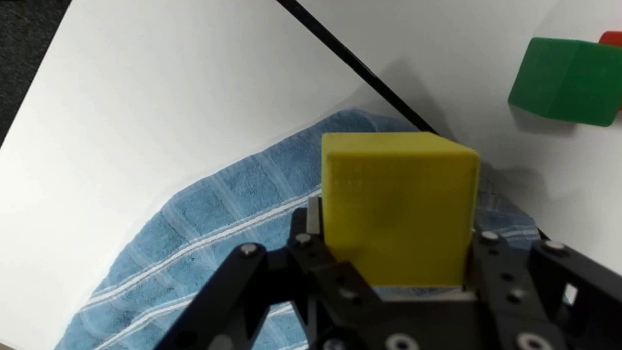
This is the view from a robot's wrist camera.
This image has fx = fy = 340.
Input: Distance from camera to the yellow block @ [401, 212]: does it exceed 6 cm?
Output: Yep.
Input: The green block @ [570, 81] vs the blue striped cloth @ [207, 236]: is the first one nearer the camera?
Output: Yep.
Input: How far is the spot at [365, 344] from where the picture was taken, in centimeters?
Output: 7.2 cm.
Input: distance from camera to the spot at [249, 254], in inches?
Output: 4.5 in.
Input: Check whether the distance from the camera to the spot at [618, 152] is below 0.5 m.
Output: Yep.
